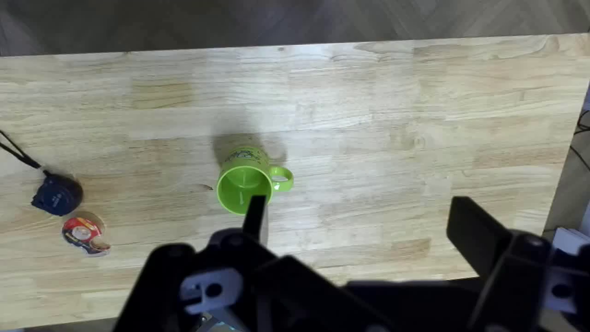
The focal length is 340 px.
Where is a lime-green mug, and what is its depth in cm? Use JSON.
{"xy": [242, 185], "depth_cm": 60.2}
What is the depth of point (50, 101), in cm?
52.1
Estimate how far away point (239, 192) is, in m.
0.586
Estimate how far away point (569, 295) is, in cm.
11.4
